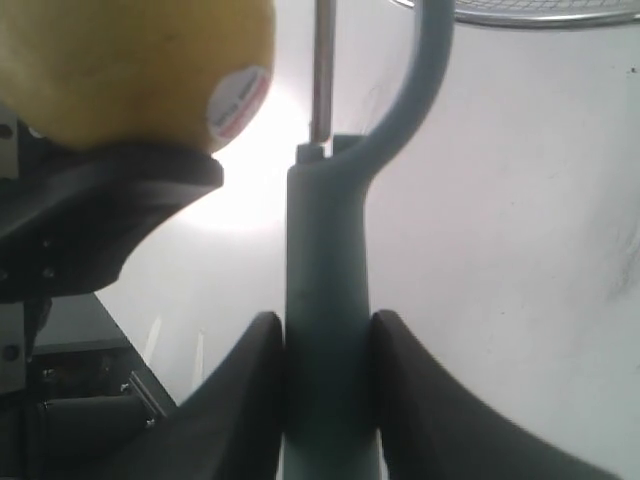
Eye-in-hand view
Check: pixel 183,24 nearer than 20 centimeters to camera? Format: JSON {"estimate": true}
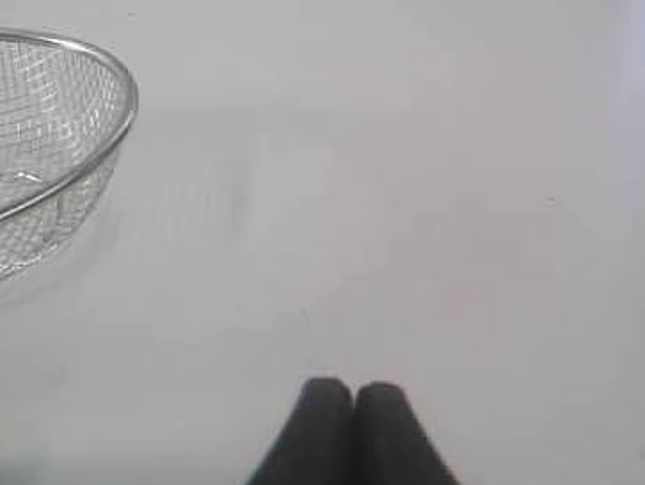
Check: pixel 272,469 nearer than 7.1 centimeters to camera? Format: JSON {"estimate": false}
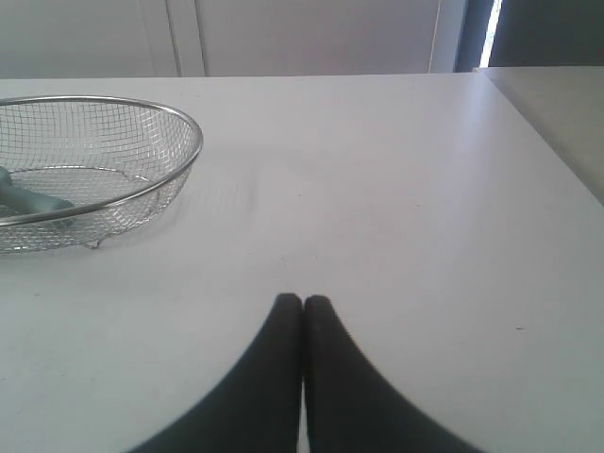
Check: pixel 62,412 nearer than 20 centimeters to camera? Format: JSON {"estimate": false}
